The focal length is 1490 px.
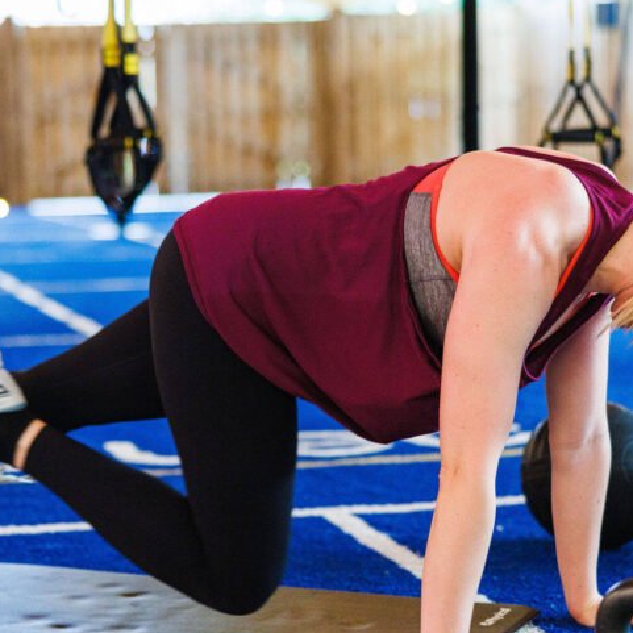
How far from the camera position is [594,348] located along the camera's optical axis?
251cm

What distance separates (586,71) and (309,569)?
412 centimetres

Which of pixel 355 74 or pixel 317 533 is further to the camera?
pixel 355 74

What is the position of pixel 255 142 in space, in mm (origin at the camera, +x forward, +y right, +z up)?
(18045, -734, 2106)

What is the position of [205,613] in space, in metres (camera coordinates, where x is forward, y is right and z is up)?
(2.79, -0.21, -0.56)

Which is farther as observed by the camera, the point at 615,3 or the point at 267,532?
the point at 615,3

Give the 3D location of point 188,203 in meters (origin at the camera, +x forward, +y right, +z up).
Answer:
(17.78, -1.53, 1.35)

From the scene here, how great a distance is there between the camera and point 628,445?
3.18 metres

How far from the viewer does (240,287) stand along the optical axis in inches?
93.7

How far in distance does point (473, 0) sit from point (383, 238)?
348 centimetres

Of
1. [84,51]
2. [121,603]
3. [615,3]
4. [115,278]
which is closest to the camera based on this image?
[121,603]

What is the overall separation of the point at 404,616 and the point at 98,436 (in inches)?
86.5

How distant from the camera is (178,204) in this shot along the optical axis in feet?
58.4

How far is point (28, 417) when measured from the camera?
266 cm

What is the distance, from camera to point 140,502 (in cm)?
252

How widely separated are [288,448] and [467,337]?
529mm

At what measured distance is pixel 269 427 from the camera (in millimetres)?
2459

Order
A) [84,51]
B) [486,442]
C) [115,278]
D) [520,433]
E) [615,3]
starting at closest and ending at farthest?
1. [486,442]
2. [520,433]
3. [115,278]
4. [615,3]
5. [84,51]

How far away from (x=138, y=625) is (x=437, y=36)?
15.5m

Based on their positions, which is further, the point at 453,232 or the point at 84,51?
the point at 84,51

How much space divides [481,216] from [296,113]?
634 inches

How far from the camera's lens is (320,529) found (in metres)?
3.48

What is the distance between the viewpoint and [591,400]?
8.35 ft
